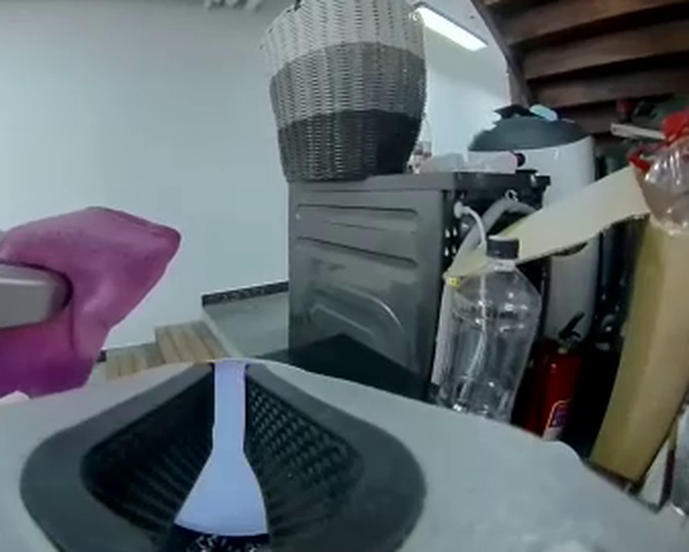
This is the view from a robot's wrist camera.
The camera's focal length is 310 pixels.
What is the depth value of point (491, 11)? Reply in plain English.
Point (491, 11) sits 138.0 centimeters from the camera.
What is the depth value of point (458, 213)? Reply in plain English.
Point (458, 213) sits 58.1 centimeters from the camera.
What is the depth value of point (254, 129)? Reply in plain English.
Point (254, 129) sits 197.5 centimeters from the camera.
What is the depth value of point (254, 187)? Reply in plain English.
Point (254, 187) sits 207.8 centimeters from the camera.
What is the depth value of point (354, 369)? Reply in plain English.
Point (354, 369) sits 50.5 centimeters from the camera.
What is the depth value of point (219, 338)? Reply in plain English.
Point (219, 338) sits 178.0 centimeters from the camera.
